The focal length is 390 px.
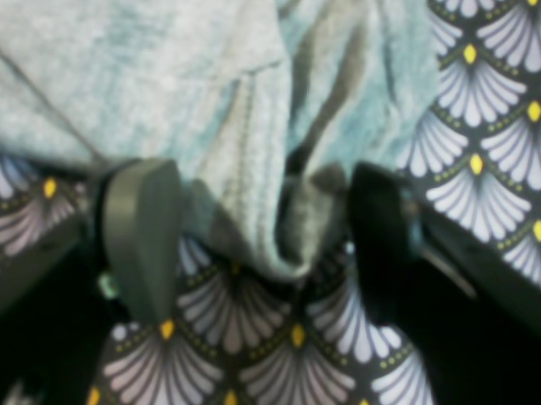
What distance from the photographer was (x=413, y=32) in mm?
130

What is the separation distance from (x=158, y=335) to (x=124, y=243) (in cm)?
4.9

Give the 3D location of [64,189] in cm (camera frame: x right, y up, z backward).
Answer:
(-5.9, 0.4, -10.9)

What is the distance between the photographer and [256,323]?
0.380 feet

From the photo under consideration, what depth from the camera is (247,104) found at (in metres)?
0.109

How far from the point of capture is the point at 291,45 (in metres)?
0.118

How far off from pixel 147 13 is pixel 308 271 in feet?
0.297

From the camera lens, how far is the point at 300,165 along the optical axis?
0.111m

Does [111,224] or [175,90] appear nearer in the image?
[111,224]

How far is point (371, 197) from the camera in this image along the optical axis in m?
0.089

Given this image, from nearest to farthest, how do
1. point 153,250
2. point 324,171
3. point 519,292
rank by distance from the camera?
point 519,292
point 153,250
point 324,171

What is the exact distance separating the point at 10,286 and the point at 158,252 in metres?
0.029

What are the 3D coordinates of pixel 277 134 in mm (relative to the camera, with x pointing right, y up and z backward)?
(2, 18, -106)

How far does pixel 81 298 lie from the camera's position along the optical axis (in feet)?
0.249

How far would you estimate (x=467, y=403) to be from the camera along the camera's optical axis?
0.226 ft

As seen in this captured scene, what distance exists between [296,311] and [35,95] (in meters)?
0.099

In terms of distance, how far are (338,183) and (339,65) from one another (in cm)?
3.6

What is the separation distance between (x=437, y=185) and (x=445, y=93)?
3.3 centimetres

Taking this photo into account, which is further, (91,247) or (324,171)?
(324,171)

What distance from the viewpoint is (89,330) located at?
0.079m

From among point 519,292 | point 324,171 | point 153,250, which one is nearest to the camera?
point 519,292

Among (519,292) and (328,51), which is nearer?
(519,292)

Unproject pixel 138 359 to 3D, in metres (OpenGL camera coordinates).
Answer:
(-0.039, -0.047, -0.113)
